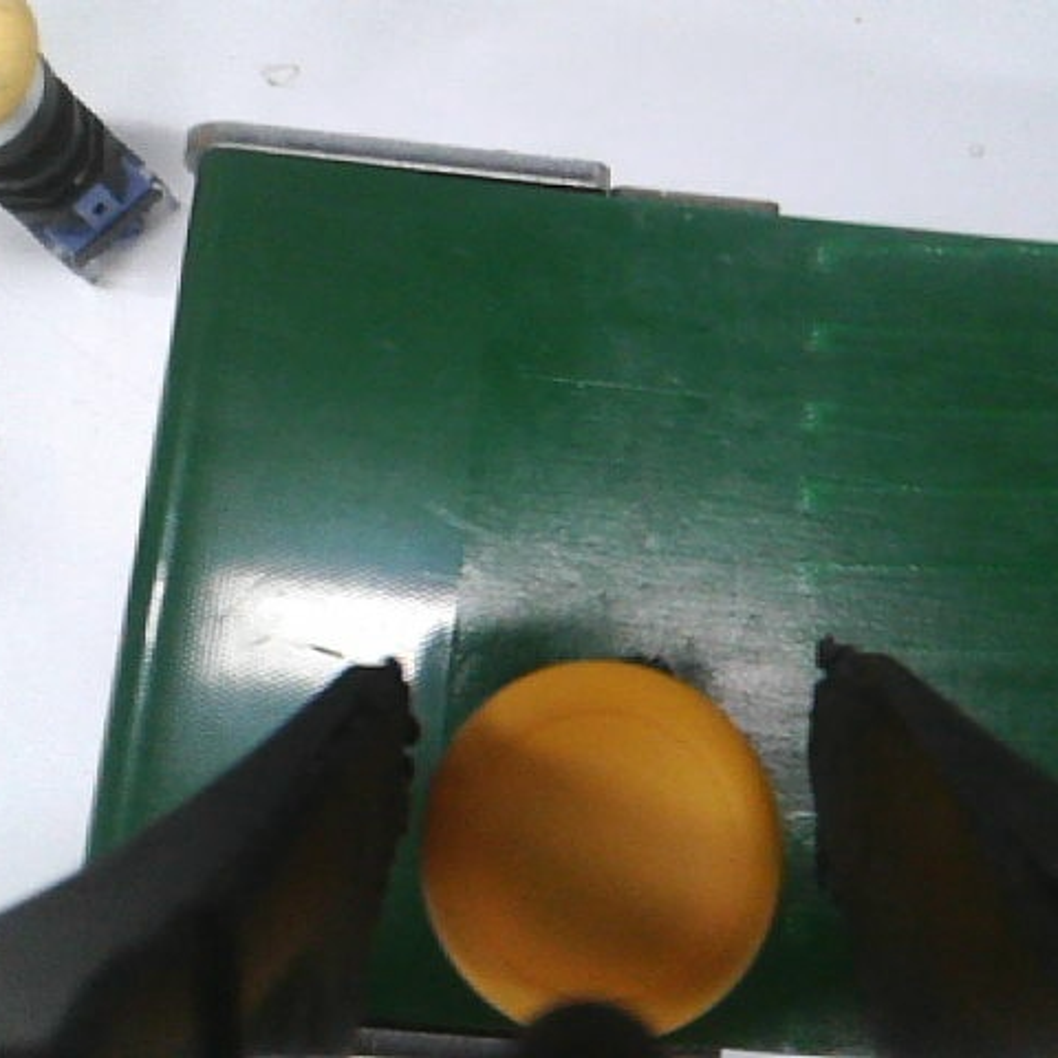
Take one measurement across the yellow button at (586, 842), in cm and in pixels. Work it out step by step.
Real size ≈ 4.5 cm
Edges: (426, 830), (780, 858)
Size in the image = √((780 − 426)² + (858 − 830)²) = 355 px
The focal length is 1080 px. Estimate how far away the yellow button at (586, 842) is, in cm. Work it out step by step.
Depth = focal length × real size ÷ size in the image = 1080 × 4.5 ÷ 355 = 13.7 cm
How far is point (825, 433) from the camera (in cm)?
20.1
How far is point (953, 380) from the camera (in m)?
0.205
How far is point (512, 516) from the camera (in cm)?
19.6
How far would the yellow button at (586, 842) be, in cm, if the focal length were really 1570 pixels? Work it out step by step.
Depth = focal length × real size ÷ size in the image = 1570 × 4.5 ÷ 355 = 19.9 cm
